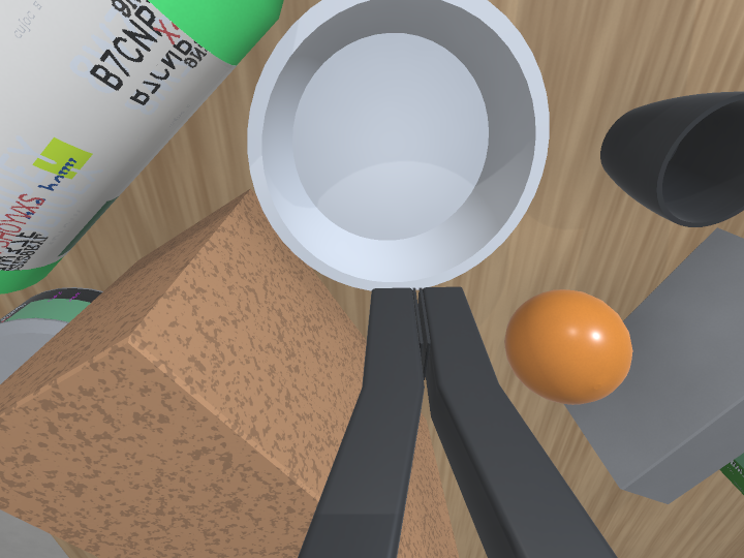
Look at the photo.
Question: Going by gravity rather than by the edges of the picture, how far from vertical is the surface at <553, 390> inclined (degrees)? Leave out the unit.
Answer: 53

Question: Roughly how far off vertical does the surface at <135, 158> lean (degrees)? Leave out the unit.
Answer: 16

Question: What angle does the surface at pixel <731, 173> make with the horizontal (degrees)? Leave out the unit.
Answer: 84

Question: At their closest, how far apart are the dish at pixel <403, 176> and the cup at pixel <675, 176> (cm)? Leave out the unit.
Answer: 3.6

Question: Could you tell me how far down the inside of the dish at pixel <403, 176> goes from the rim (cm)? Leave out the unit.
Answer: 2.9

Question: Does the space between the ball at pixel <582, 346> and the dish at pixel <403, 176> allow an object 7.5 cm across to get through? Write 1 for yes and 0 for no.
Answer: 0

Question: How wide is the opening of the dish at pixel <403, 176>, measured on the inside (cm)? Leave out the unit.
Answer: 9.8

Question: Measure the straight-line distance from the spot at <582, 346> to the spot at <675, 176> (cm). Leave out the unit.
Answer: 8.7

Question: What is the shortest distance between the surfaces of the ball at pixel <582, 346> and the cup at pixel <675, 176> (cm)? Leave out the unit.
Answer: 4.5

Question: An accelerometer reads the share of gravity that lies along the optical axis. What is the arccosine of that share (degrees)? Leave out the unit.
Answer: 29

